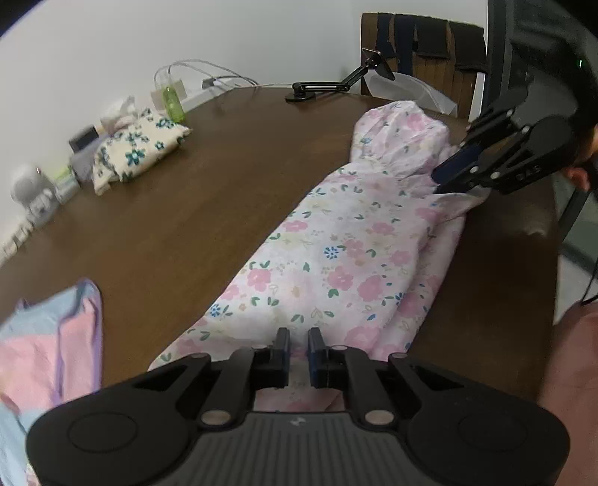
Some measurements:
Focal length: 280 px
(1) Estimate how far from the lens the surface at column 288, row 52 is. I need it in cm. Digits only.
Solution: 71.6
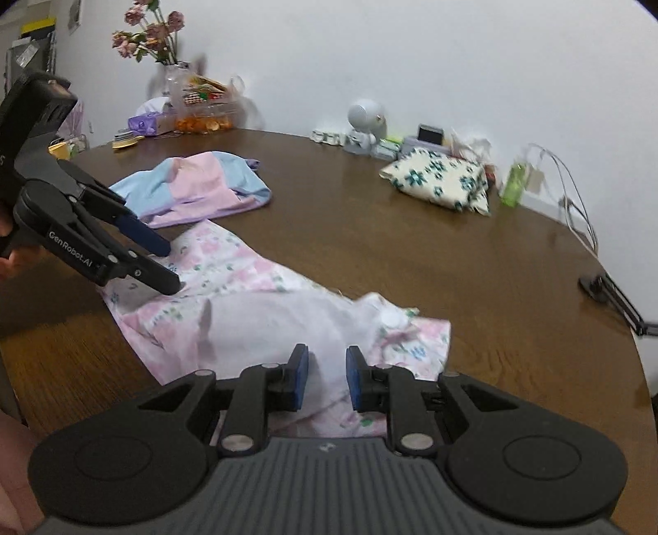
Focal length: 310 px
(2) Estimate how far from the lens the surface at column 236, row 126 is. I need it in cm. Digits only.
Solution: 87.5
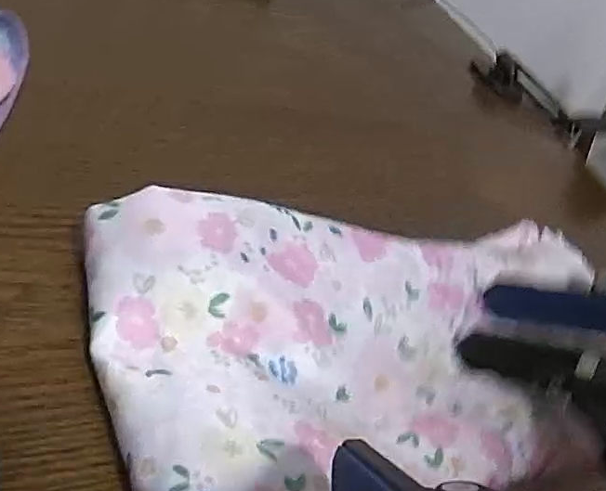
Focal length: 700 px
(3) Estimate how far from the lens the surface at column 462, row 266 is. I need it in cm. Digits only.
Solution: 29.1
